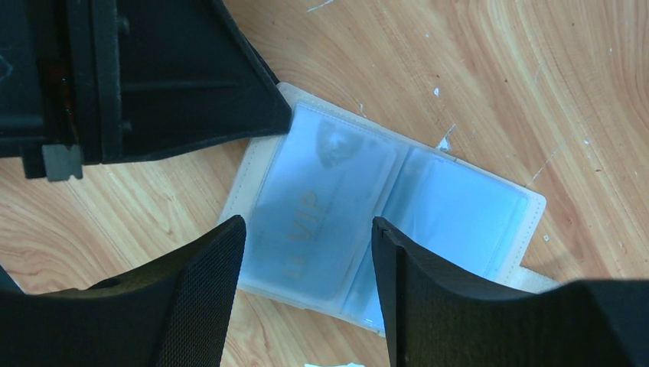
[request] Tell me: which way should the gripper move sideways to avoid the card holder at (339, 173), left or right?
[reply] Left.
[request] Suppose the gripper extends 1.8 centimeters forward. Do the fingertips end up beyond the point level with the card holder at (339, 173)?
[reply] No.
